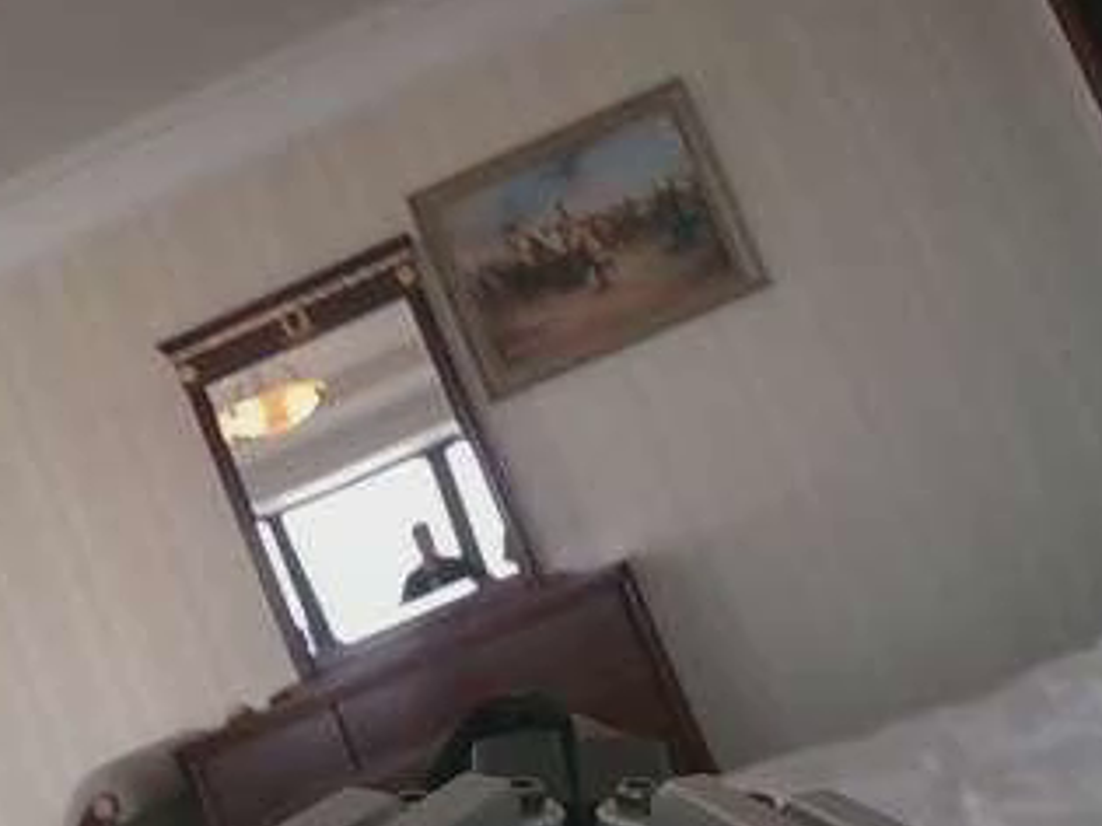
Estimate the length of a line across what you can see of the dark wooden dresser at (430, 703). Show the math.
Actual span ~ 112.6 cm
Endpoints: (187, 742), (671, 665)
Span in pixels = sqrt((671 - 187)**2 + (742 - 665)**2) = 490 px
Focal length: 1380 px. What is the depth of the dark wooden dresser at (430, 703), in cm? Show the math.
Depth = focal length * actual span / span in pixels = 1380 * 112.6 / 490 = 317.1 cm
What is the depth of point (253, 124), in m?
3.739
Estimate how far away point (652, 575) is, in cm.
354.5
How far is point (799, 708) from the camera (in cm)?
348.4
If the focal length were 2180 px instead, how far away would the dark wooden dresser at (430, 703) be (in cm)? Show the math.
Depth = focal length * actual span / span in pixels = 2180 * 112.6 / 490 = 501.0 cm
